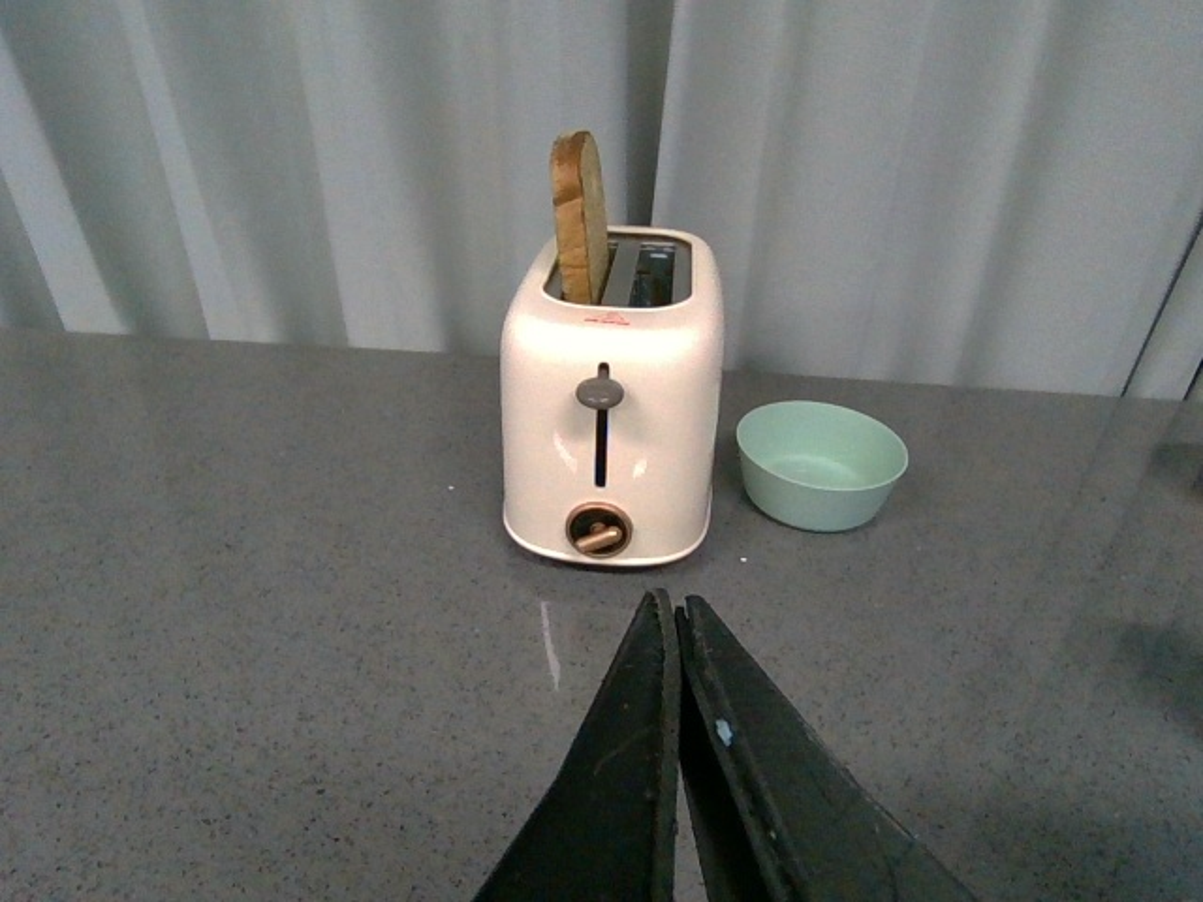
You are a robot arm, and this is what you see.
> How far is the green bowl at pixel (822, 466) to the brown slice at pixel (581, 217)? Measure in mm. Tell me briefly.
About 280 mm.
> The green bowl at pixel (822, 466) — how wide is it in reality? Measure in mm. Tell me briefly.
roughly 114 mm
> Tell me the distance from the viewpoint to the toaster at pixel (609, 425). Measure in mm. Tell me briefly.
404 mm.
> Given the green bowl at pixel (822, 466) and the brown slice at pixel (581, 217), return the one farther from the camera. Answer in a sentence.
The green bowl is deeper.
